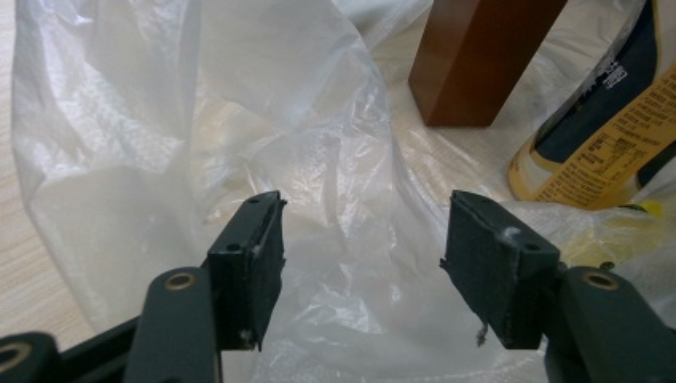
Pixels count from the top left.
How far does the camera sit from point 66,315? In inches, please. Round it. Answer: 5 inches
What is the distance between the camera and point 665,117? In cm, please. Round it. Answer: 15 centimetres
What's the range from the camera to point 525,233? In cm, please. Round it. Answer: 7 centimetres
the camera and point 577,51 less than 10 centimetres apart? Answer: No
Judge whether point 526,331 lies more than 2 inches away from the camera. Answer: Yes
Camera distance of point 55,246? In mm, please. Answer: 153 millimetres
